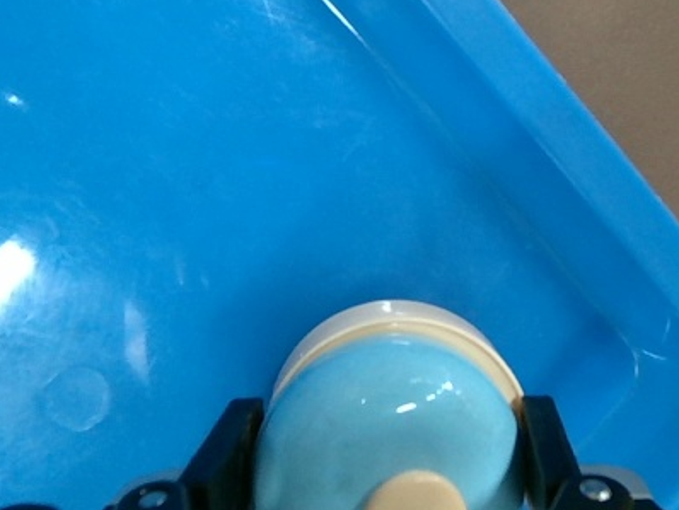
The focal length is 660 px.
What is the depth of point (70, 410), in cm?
16.3
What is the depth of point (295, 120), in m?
0.168
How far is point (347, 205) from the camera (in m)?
0.173
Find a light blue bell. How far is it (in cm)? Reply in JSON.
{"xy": [379, 413], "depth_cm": 13.2}
